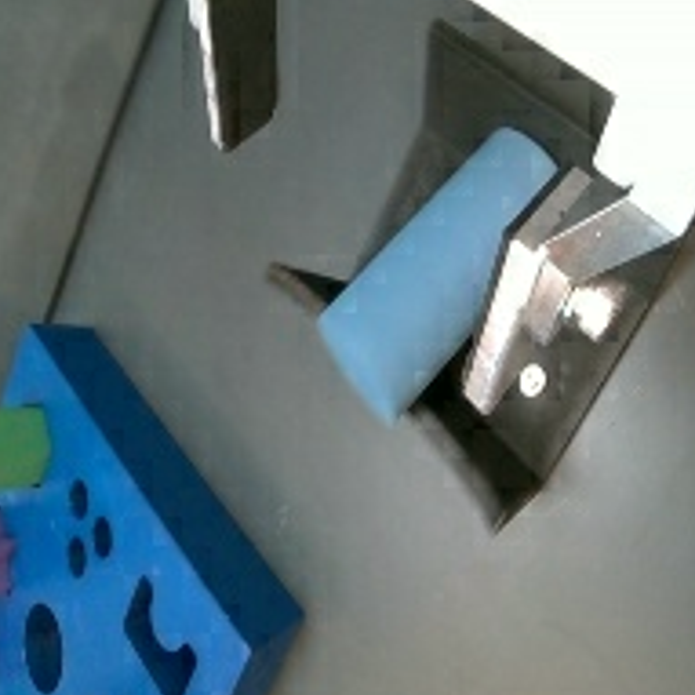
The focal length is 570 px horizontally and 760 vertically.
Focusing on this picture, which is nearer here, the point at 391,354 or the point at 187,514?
the point at 391,354

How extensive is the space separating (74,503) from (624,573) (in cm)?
30.1

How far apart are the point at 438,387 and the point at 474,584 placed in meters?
0.074

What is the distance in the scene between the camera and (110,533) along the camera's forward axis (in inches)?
13.37

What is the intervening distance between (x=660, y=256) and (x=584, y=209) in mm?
140

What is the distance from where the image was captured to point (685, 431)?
0.232m

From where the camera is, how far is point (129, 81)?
0.386 m

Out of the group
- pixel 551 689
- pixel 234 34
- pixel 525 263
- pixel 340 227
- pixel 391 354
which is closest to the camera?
pixel 525 263

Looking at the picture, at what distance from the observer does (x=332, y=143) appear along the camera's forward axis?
31.3cm

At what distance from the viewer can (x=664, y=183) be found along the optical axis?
0.296 ft

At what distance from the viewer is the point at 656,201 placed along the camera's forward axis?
92 millimetres

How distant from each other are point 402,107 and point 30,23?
0.252m

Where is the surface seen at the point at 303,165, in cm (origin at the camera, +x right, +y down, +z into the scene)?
(-2.5, -7.7, 32.2)

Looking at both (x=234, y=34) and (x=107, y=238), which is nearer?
(x=234, y=34)

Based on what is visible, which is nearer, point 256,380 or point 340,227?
point 340,227

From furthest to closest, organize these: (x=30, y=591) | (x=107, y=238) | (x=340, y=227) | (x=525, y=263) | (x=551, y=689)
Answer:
(x=107, y=238)
(x=30, y=591)
(x=340, y=227)
(x=551, y=689)
(x=525, y=263)

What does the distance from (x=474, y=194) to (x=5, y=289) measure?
14.16 inches

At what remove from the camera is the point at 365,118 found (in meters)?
0.304

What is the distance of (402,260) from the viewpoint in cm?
21.6

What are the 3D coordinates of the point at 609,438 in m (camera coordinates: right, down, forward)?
(0.110, 0.029, 0.245)

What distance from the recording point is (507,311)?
0.117 meters

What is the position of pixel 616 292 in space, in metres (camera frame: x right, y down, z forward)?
(0.110, -0.017, 0.239)
